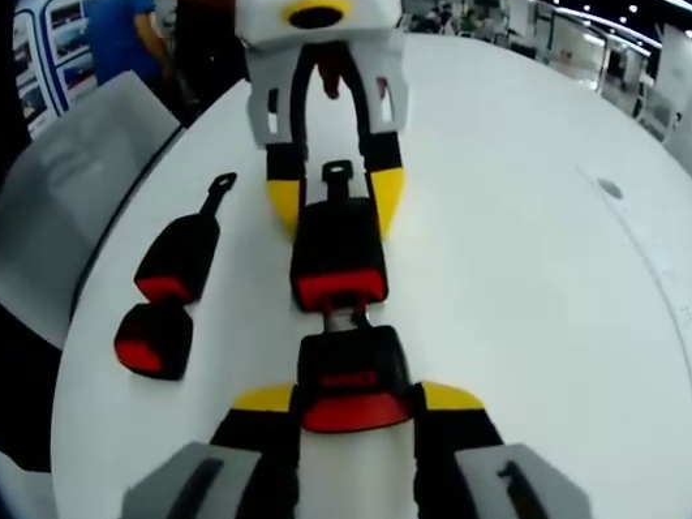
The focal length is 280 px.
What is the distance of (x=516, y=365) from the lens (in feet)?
0.399

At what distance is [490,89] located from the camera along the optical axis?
1.303ft

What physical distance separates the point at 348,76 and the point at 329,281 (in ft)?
0.395

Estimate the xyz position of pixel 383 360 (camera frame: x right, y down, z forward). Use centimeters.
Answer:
(1.6, 4.2, 10.9)

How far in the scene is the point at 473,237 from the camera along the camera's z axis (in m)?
0.180

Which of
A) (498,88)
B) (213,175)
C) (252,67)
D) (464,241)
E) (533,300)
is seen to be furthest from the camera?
(498,88)

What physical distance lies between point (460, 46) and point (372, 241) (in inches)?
45.53

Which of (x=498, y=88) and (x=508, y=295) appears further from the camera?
(x=498, y=88)

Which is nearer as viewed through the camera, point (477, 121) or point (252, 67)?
point (252, 67)

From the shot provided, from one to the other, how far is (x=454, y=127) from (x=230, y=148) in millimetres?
282

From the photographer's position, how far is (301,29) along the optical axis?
3.87 inches

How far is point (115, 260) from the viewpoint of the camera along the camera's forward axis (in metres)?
0.216

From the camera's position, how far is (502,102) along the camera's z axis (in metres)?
0.351

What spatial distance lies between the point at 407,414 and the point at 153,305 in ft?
0.526

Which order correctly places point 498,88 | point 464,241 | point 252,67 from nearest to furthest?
point 252,67 → point 464,241 → point 498,88

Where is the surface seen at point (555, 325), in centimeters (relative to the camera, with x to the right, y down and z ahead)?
(12.9, 4.0, 13.1)

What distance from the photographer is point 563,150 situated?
0.253 m

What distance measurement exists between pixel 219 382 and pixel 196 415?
0.026 meters

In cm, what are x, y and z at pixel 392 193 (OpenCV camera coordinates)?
(2.8, -4.0, 16.2)

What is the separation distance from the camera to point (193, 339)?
15.3 cm

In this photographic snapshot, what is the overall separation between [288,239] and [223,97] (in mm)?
552

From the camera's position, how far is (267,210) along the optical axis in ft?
0.723

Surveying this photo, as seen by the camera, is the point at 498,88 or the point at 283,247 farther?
the point at 498,88
